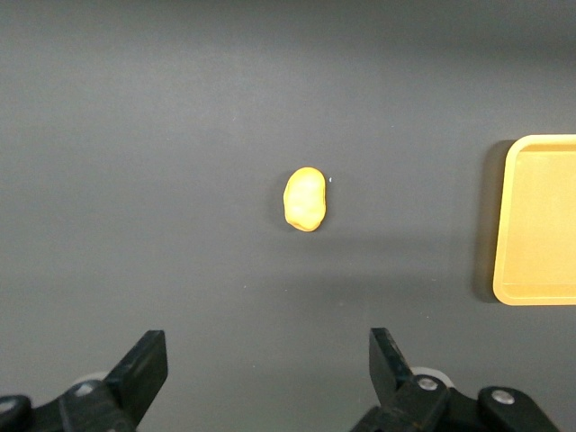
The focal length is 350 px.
1. Depth of pixel x=95, y=209 from the viewer?
A: 25.2 centimeters B: 54.6 centimeters C: 118.1 centimeters
B: 54.6 centimeters
2. How far is the potato at pixel x=304, y=200 from me, looking through this camera?
A: 83.3 centimeters B: 29.4 centimeters C: 140.1 centimeters D: 49.5 centimeters
D: 49.5 centimeters
3. Along the viewing direction, how far away is pixel x=35, y=15?
A: 23.7 centimeters B: 49.2 centimeters C: 5.5 centimeters D: 11.4 centimeters
B: 49.2 centimeters
4. Estimate depth: pixel x=106, y=201.
A: 80.5 centimeters B: 54.3 centimeters
B: 54.3 centimeters
